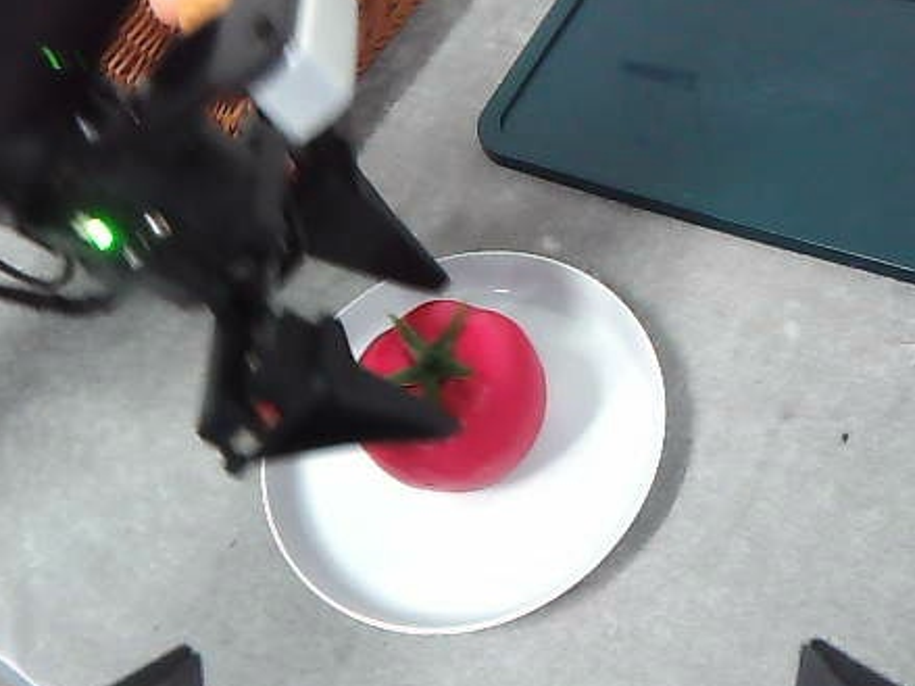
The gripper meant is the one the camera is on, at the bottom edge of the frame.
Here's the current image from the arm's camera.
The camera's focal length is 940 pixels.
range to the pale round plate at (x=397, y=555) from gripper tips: 11.4 inches
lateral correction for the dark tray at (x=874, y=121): right
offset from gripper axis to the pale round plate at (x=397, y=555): left: 1.8 inches and down: 4.7 inches
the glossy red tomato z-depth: 14.5 inches
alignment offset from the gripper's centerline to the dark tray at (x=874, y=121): right: 6.8 inches and up: 2.1 inches
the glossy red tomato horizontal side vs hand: left
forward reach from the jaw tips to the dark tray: 14.0 inches
